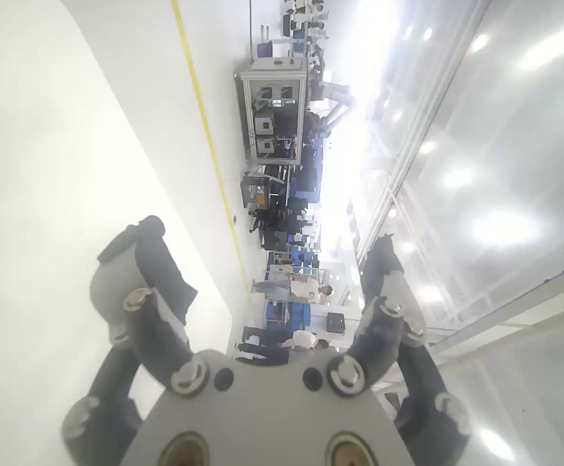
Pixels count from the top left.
Compare the spot at 126,191 with the spot at 298,22: which one is closer to the camera? Use a full sentence. Between the spot at 126,191 and the spot at 298,22, the one that comes first in depth is the spot at 126,191.
camera to the spot at 504,357 distance pls
Roughly is fine. Use a full sentence. The spot at 504,357 appears at a camera distance of 12 feet.
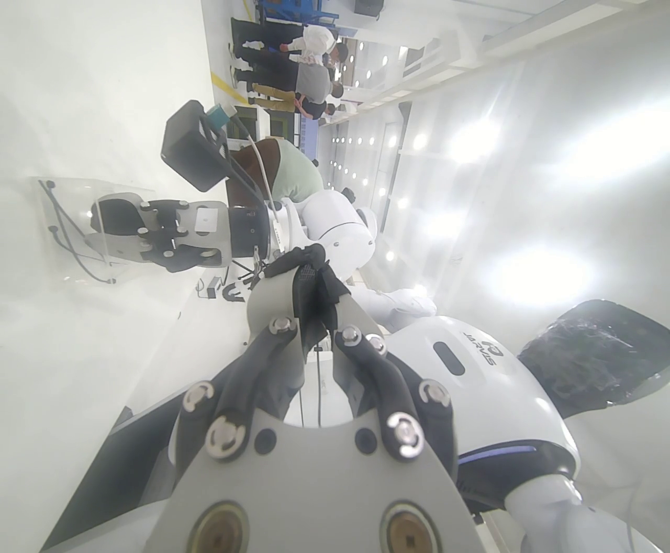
Compare the spot at 591,240 with the spot at 459,209: which one is closer to the camera? Use a full sentence. Between the spot at 591,240 and the spot at 459,209, the one that comes first in depth is the spot at 591,240.
camera to the spot at 387,25 distance pls
Roughly is fine. Use a full sentence. The spot at 387,25 appears at a camera distance of 13 feet.
